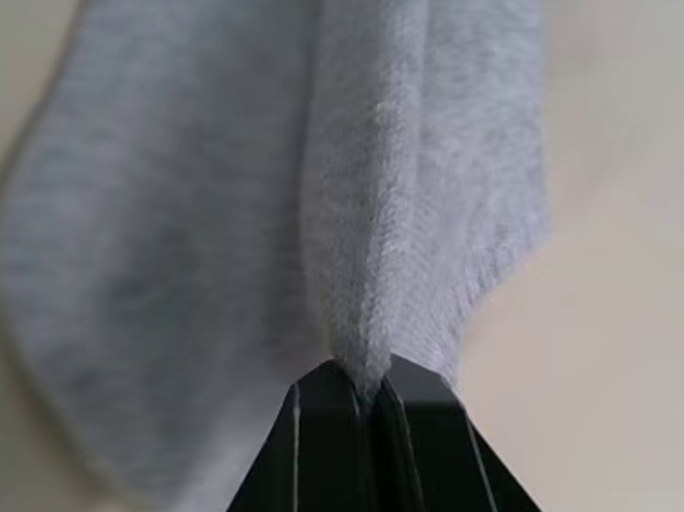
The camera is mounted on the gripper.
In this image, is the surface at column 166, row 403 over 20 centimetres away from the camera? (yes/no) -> No
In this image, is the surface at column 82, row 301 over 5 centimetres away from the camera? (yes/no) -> Yes
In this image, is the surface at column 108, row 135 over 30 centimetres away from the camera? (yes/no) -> No
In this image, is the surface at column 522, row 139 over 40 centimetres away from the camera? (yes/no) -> No
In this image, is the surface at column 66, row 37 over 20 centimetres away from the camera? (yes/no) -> No
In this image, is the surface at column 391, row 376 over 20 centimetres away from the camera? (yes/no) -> No
